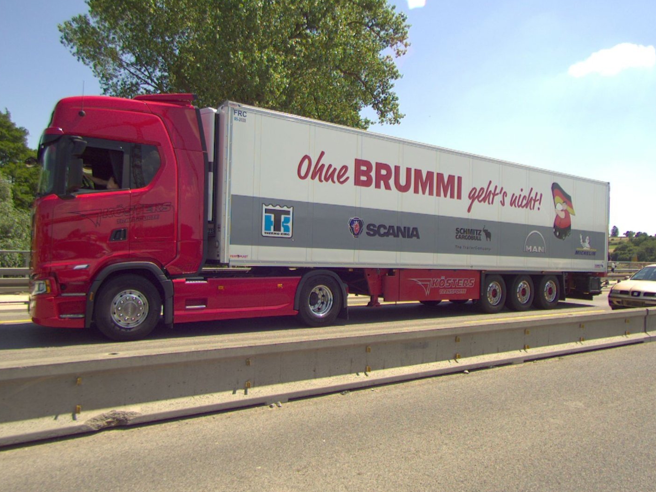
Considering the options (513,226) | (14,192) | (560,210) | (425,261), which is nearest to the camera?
(425,261)

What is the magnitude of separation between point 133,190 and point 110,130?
0.95m

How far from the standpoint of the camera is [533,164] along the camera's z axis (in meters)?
13.5

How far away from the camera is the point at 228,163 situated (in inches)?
325

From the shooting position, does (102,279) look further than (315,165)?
No

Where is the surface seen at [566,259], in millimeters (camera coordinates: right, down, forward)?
(7198, 409, 14624)

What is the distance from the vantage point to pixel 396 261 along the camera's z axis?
34.5ft

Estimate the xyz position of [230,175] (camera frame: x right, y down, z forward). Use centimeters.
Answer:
(-177, -122, 812)

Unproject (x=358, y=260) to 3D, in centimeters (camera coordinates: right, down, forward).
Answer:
(63, 30, 987)

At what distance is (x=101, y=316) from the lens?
6877 mm

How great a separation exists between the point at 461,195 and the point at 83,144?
28.3ft

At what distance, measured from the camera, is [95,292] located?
270 inches

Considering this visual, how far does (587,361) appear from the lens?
6.83 m

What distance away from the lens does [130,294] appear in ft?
23.7

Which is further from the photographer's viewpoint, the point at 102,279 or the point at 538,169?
the point at 538,169

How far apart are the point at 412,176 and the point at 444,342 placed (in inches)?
221

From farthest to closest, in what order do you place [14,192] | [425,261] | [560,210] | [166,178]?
[14,192] > [560,210] > [425,261] > [166,178]

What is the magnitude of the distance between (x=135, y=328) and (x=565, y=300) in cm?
1386

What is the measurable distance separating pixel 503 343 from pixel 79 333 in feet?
21.6

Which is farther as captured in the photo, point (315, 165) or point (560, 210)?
point (560, 210)

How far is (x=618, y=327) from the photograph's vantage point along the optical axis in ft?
28.5

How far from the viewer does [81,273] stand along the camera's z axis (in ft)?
22.1

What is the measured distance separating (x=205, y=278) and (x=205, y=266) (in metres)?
0.21
